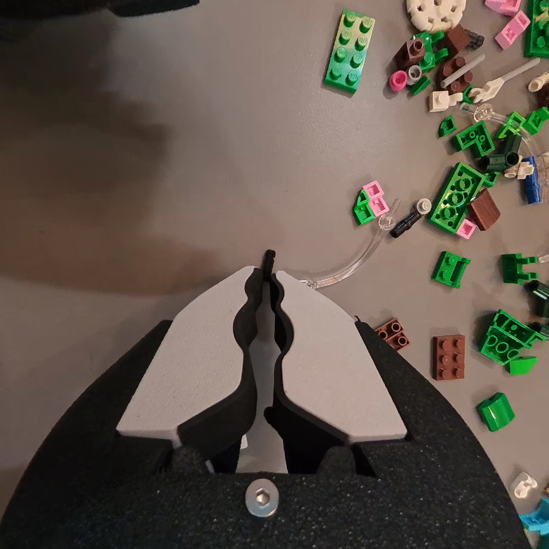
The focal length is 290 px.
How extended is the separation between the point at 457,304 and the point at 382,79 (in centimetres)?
12.1

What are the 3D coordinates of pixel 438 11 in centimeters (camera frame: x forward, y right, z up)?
(15.0, 7.7, 12.3)

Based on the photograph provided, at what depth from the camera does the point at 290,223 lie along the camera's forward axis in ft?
0.485

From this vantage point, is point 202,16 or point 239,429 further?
point 202,16

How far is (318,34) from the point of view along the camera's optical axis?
147 mm

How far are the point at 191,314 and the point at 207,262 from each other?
51 mm

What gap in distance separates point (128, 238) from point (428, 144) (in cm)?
15.5

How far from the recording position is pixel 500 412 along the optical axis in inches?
6.38

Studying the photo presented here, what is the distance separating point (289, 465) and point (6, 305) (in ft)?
0.520

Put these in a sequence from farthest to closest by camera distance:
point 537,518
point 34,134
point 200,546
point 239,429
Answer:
point 537,518 > point 34,134 > point 239,429 > point 200,546

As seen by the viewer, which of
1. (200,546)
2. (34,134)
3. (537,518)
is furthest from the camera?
(537,518)

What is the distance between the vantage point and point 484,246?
16.3 centimetres

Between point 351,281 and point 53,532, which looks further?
point 351,281

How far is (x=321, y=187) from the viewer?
5.88 inches

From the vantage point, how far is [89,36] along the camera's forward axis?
5.21 inches

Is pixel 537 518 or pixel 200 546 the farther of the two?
pixel 537 518

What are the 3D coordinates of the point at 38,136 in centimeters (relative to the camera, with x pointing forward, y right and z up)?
(13.0, -10.4, 6.0)

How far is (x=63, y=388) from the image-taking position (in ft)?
0.440

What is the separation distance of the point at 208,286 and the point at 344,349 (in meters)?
0.081

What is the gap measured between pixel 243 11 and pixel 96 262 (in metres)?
0.133

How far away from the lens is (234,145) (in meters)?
0.143

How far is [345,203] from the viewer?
152 millimetres

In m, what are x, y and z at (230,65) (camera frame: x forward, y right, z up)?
(0.142, -0.020, 0.095)
